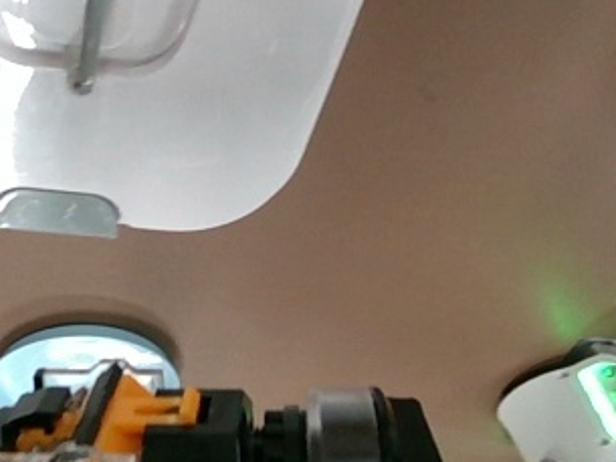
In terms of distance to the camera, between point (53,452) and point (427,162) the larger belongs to point (427,162).
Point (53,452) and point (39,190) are 28 centimetres apart.
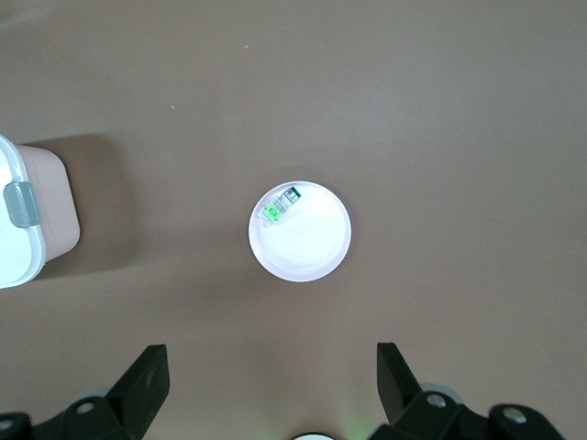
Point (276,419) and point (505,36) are 83 centimetres apart.
